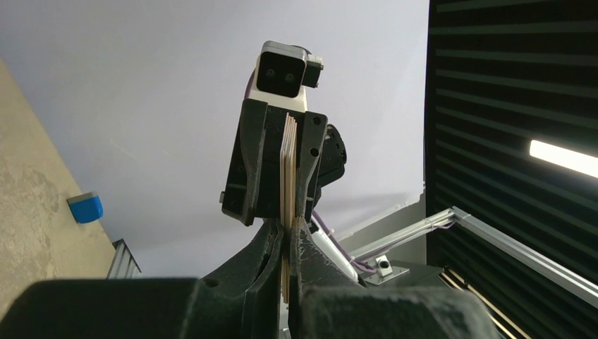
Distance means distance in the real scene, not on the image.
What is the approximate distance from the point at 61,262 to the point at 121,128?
27.0cm

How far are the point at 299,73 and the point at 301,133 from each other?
0.199 feet

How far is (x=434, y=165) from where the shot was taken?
2.836m

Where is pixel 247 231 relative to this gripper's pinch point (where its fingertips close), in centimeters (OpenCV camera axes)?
(-14.2, 13.3, 66.7)

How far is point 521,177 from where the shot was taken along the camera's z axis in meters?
2.115

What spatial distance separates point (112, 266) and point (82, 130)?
11.01 inches

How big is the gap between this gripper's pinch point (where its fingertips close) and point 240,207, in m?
0.110

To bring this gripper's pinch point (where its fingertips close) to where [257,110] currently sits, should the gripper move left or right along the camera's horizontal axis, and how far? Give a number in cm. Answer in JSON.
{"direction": "left", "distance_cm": 3.2}

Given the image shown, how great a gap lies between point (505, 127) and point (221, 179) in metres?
2.141

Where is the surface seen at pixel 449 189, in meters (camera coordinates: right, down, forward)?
(1.341, 0.157, 2.771)

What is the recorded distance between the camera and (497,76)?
6.616 ft

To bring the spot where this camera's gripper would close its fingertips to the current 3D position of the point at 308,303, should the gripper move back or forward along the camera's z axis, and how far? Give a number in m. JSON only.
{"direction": "back", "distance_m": 0.117}

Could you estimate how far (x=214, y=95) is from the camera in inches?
25.79

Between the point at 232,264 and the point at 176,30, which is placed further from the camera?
the point at 176,30

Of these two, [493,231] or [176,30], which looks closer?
[176,30]

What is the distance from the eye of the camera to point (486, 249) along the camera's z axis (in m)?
2.781

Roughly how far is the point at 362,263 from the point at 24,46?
0.888 metres

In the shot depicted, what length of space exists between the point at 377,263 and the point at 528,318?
2603 mm

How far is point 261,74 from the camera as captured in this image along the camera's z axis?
0.280m

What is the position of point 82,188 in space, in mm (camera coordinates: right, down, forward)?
(-456, 34, 619)

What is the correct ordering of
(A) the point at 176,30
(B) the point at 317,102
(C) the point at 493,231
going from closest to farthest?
(A) the point at 176,30 < (B) the point at 317,102 < (C) the point at 493,231

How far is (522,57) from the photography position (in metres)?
1.851

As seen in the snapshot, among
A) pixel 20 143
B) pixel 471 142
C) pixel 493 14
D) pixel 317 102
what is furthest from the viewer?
pixel 471 142

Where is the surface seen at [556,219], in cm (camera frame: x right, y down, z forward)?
(169.4, 31.4, 201.0)

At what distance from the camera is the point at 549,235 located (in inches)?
82.16

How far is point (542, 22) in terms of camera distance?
170.6cm

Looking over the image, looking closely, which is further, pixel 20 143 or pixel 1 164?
pixel 20 143
